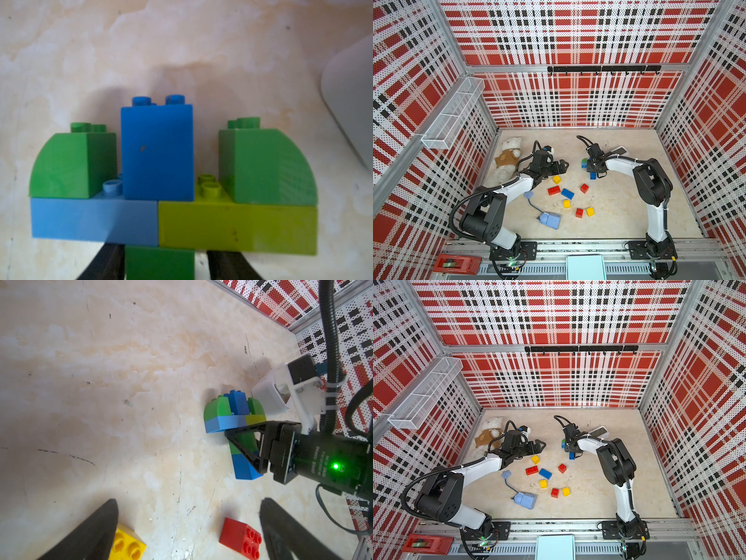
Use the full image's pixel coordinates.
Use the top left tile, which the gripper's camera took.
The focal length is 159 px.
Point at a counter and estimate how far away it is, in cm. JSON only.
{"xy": [10, 61], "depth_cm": 11.3}
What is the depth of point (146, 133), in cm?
6.8
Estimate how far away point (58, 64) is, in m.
0.108
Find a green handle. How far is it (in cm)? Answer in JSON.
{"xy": [159, 267], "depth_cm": 6.9}
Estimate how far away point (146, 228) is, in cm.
6.9
